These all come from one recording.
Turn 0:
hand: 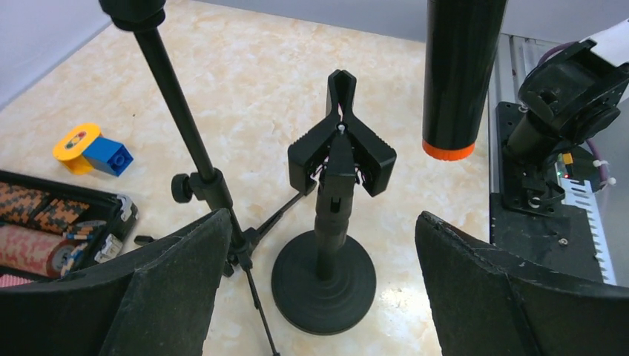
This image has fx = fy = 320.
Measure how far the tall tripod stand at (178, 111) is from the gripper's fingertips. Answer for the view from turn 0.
3.8 inches

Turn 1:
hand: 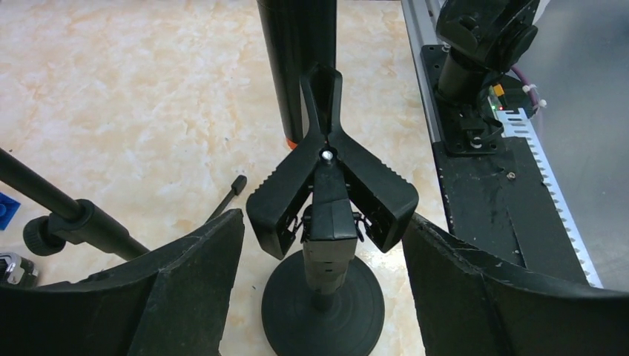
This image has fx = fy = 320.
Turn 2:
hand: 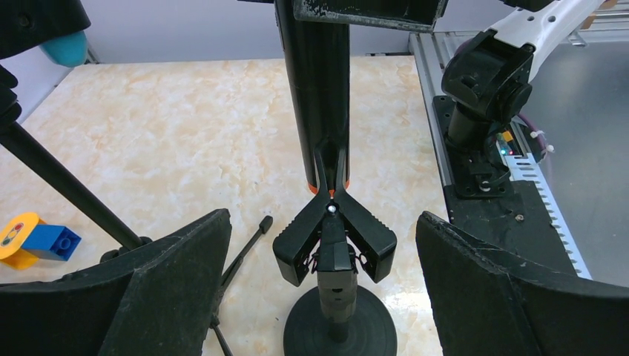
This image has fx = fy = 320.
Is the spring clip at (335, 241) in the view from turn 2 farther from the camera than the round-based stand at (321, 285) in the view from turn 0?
No

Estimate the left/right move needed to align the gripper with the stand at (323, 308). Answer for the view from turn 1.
Right: 0.1 inches

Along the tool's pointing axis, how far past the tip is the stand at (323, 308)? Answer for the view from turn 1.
0.4 inches

